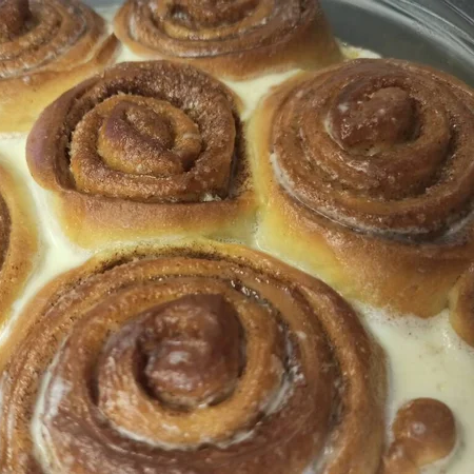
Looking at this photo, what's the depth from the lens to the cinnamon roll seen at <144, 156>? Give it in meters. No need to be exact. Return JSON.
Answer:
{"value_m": 0.36}
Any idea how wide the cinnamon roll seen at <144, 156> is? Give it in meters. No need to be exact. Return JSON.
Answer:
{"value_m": 0.08}
